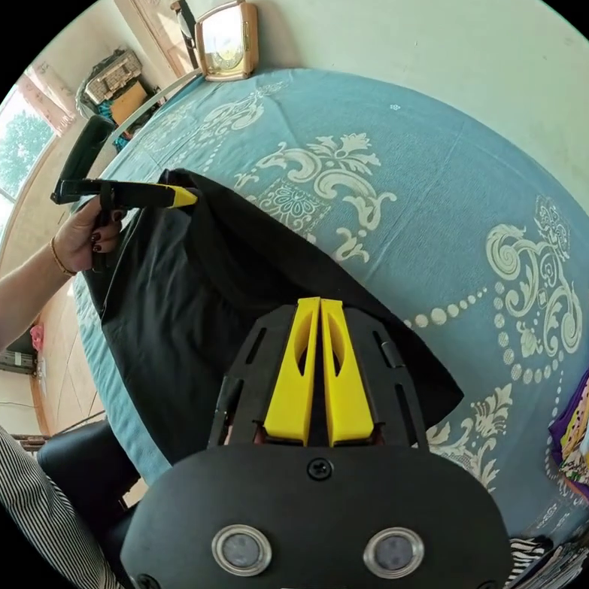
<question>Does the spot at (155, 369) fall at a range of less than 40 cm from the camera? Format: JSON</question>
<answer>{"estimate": true}</answer>
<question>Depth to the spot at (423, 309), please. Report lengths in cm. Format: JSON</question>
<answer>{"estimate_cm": 20.4}</answer>
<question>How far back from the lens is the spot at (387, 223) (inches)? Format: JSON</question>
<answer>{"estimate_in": 9.6}</answer>
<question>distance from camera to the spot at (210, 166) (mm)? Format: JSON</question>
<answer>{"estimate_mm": 373}</answer>
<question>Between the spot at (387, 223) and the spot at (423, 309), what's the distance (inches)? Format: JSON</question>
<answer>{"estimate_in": 4.6}</answer>
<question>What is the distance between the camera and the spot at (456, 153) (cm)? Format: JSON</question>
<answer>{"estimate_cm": 24.2}</answer>
